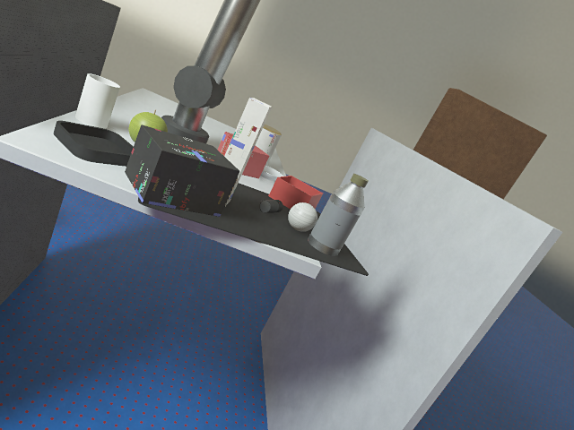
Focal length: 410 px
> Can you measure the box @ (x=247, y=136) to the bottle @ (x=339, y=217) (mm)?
217
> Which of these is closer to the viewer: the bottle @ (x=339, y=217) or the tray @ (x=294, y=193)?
bottle
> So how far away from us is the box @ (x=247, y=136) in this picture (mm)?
712
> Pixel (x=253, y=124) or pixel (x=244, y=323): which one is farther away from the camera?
pixel (x=244, y=323)
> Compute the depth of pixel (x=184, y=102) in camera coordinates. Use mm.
1009
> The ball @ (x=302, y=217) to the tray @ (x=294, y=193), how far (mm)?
148
